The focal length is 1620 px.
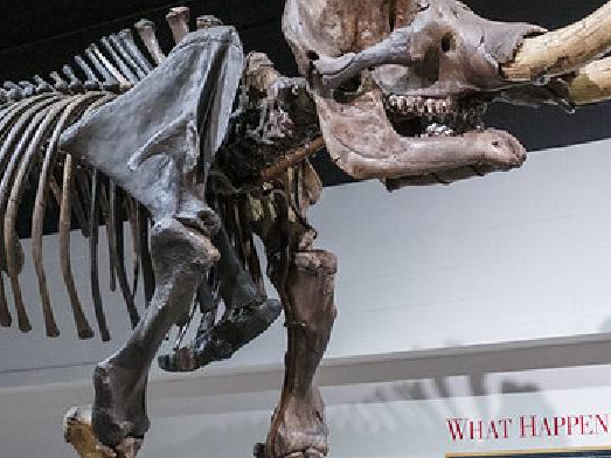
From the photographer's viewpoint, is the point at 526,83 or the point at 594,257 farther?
the point at 594,257

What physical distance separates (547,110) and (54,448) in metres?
2.96

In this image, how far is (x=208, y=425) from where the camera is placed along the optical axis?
22.2 feet

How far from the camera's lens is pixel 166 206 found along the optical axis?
4287 millimetres

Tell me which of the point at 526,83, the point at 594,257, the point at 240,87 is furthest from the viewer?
the point at 594,257

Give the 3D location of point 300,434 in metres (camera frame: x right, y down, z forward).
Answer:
(-0.01, 0.59, 4.64)

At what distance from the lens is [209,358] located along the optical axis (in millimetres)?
4773

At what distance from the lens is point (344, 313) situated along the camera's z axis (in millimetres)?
6042

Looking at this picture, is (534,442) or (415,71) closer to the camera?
(415,71)

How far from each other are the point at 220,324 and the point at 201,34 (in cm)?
86

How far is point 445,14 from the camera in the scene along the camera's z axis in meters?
3.99

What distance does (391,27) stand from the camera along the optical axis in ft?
14.0

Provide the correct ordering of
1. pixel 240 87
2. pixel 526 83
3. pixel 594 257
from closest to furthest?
pixel 526 83 → pixel 240 87 → pixel 594 257

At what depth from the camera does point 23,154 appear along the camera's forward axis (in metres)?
4.85

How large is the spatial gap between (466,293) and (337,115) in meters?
1.81

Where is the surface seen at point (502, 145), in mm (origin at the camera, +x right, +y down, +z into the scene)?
(466, -197, 3829)

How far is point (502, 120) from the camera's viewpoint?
590cm

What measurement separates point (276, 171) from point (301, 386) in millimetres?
635

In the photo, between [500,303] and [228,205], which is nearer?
[228,205]

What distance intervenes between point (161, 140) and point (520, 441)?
2041 mm

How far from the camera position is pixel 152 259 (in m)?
4.27

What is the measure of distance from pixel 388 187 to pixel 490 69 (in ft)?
1.40

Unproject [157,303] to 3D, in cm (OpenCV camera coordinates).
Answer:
(-39, 19, 421)
